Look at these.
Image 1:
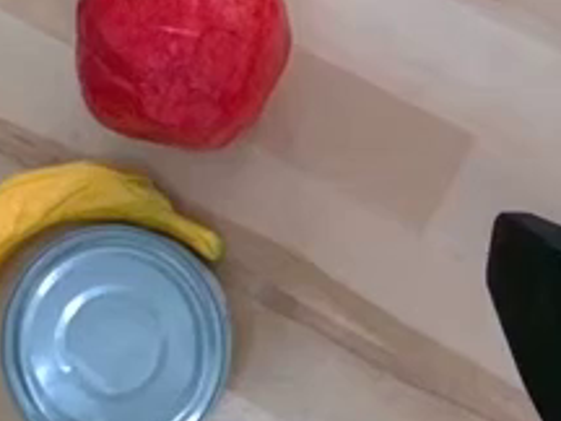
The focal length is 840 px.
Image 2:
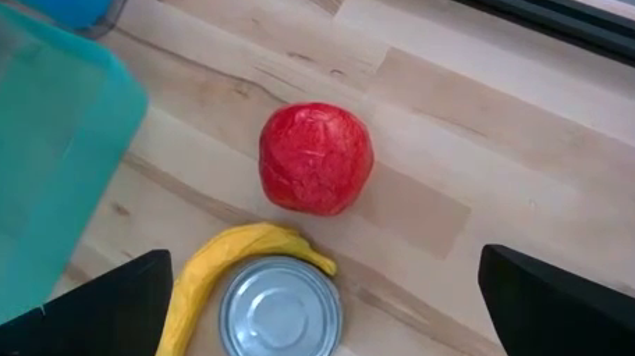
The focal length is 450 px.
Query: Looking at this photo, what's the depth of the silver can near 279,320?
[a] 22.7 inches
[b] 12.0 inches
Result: b
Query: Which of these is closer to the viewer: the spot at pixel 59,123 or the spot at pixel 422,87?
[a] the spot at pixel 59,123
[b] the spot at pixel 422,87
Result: b
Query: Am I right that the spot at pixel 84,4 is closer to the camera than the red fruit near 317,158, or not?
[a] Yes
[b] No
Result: b
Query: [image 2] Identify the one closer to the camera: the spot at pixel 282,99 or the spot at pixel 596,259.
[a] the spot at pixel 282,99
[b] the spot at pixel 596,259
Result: b
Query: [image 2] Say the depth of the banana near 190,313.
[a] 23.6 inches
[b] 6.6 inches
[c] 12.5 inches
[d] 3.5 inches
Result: c
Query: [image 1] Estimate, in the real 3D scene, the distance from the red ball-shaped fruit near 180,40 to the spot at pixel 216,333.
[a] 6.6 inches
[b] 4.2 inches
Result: b
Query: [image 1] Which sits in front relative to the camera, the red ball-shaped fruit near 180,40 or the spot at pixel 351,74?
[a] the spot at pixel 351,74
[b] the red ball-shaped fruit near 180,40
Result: b
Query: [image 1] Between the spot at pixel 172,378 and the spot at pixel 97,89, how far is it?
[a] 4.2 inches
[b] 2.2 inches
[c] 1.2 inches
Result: a
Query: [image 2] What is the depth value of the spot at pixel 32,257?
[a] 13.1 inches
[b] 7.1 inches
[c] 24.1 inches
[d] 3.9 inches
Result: a
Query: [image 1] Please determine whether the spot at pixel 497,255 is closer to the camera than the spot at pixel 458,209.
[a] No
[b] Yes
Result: b
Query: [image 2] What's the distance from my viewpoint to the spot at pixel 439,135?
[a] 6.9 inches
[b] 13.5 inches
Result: b
